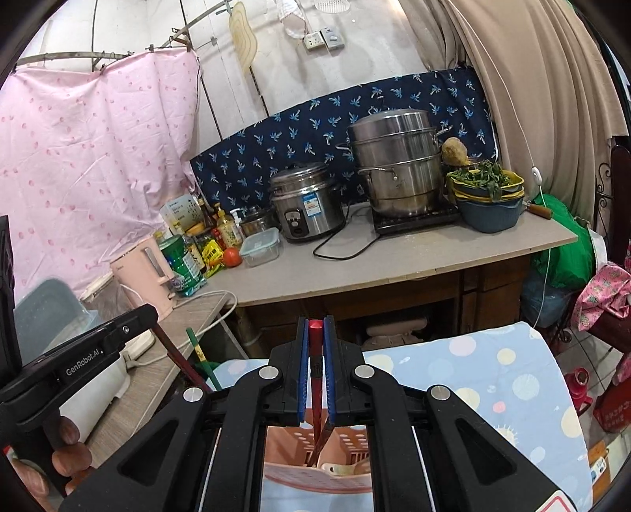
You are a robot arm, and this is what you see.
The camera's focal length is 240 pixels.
1. From the camera, how far is the point at [348, 86]?
(a) 166.7 centimeters
(b) 308.1 centimeters
(c) 90.2 centimeters
(d) 48.8 centimeters
(c)
2. From the camera, how far is the point at [413, 154]?
(a) 60.0 centimeters
(b) 28.6 centimeters
(a)
3. From the camera, how far is the point at [512, 152]?
(a) 33.5 centimeters
(b) 67.6 centimeters
(b)
4. From the camera, how far is the point at [244, 111]?
(a) 39.4 centimeters
(b) 163.8 centimeters
(c) 101.9 centimeters
(d) 63.4 centimeters
(c)
